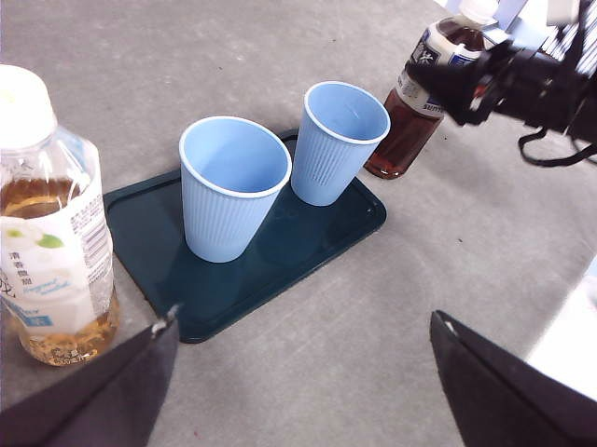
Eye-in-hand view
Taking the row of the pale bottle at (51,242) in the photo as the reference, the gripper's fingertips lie below it.
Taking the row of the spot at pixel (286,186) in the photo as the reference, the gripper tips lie below it.
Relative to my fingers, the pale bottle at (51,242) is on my left.
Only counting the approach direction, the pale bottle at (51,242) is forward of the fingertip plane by 2.8in.
